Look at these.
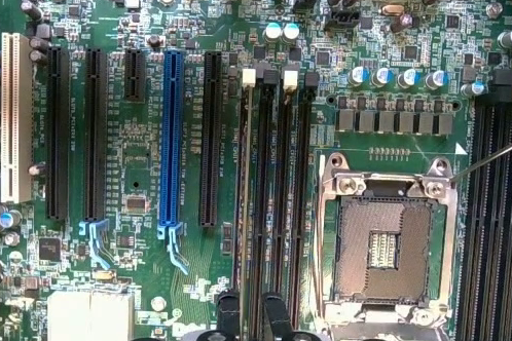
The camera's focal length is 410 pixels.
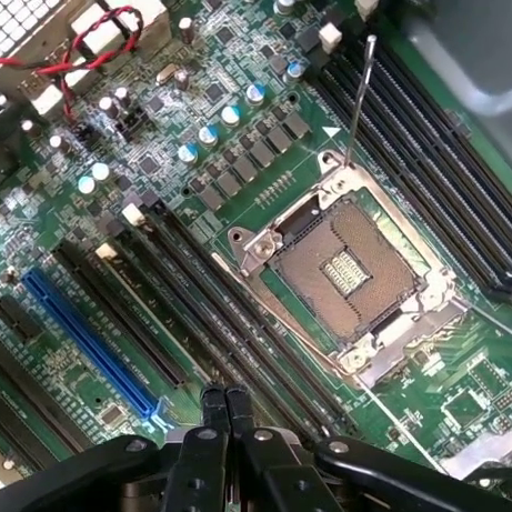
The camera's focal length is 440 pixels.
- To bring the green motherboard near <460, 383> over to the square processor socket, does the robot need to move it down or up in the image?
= up
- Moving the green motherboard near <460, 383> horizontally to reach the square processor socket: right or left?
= left
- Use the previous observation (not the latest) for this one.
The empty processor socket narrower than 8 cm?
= Yes
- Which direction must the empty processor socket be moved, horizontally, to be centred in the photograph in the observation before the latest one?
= left
